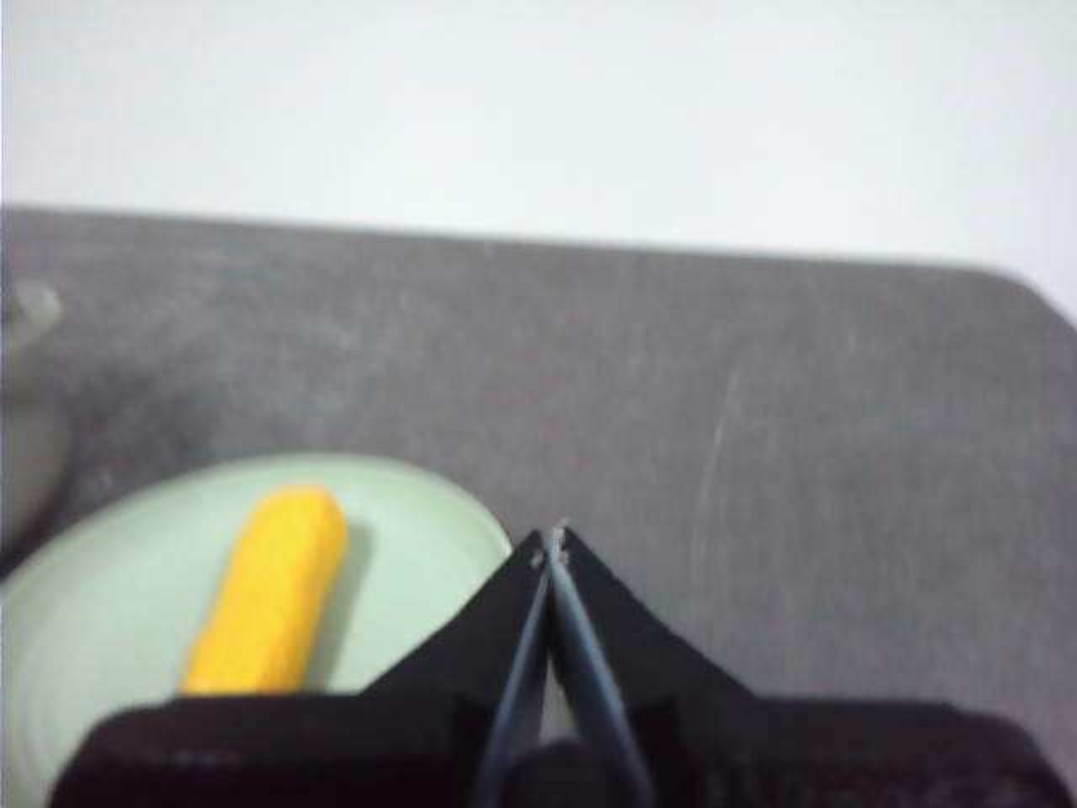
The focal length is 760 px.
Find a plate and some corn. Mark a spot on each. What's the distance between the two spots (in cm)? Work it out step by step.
Plate: at (103, 623), depth: about 31.0 cm
Corn: at (268, 588), depth: about 28.4 cm
Offset across the image: about 8.0 cm
Depth offset = 31.0 - 28.4 = 2.6 cm
Total distance = sqrt(offset across the image^2 + depth offset^2) = sqrt(8.0^2 + 2.6^2) = 8.4 cm
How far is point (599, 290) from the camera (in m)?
0.663
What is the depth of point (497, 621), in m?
0.095
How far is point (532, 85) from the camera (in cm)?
72.0
